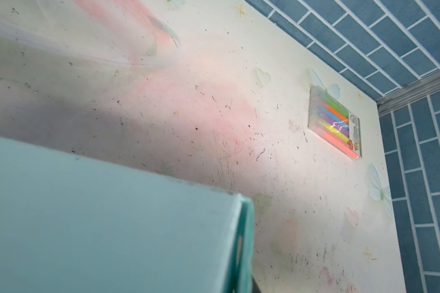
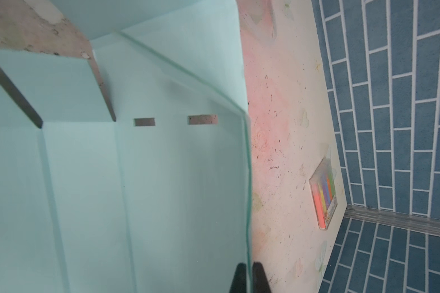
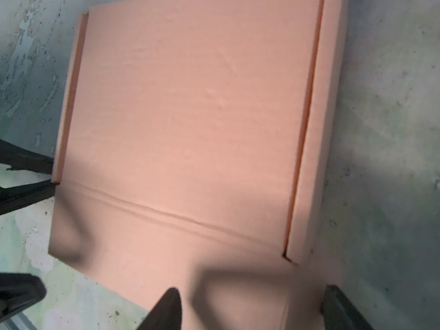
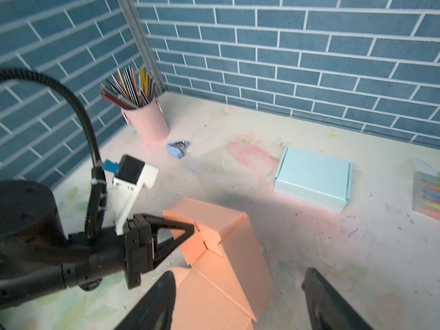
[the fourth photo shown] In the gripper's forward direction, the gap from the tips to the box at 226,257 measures 0.061 m.
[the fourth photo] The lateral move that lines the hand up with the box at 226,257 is 0.009 m left.
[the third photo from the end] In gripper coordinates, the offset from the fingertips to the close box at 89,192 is 0.113 m left, 0.008 m up and 0.055 m forward.
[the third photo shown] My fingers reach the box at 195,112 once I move 0.021 m left, 0.056 m up and 0.043 m forward.
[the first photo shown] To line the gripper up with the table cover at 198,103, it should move 0.015 m left and 0.006 m up.
